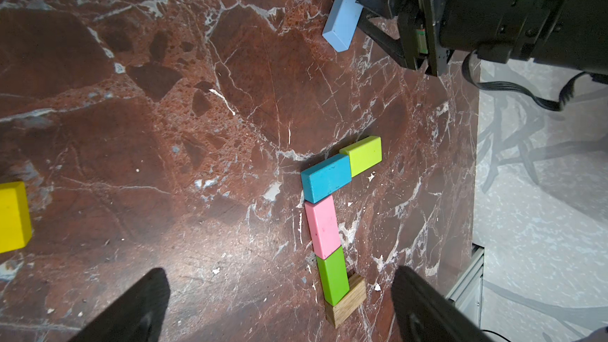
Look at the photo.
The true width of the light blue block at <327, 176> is 3.4 cm.
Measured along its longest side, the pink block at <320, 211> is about 6.1 cm.
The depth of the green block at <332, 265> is 26.3 cm.
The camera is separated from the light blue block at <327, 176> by 24.7 cm.
